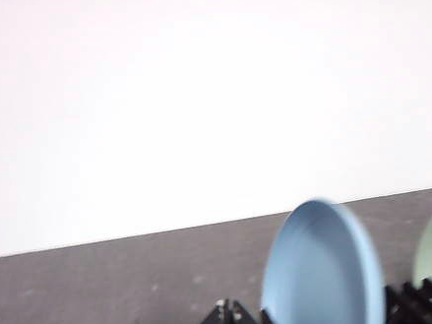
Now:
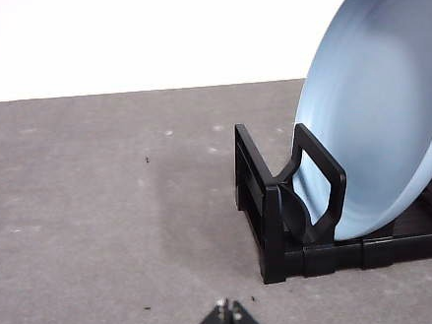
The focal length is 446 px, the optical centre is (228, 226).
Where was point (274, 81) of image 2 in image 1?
[245, 219]
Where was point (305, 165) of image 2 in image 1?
out of view
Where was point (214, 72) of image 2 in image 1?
[192, 215]
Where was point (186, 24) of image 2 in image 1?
[166, 180]
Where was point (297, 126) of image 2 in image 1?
[262, 310]
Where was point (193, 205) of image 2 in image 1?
out of view
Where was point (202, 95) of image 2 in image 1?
[182, 239]
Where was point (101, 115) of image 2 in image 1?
[93, 269]
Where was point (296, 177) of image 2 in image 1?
out of view
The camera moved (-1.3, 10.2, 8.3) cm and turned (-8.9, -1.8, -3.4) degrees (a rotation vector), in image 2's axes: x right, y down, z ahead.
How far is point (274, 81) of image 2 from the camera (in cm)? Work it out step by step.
In image 1: (245, 219)
Lens distortion: small
Without the rotation = (245, 219) rotated by (8.9, 1.8, 3.4) degrees = (262, 150)
Shift in y = 150 - 81 = 69 px
Pixels from centre = 150 - 226 = -76 px
Depth = (focal length * move down - pixels from centre * move ahead) / shift = (446 * 10.2 - (-76) * 8.3) / 69 = (4549.2 - (-630.8)) / 69 = 5180 / 69 = 75.1 cm
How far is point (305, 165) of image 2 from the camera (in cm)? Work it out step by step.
In image 1: out of view, so can't triangulate
Estimated depth ≈ 39.3 cm
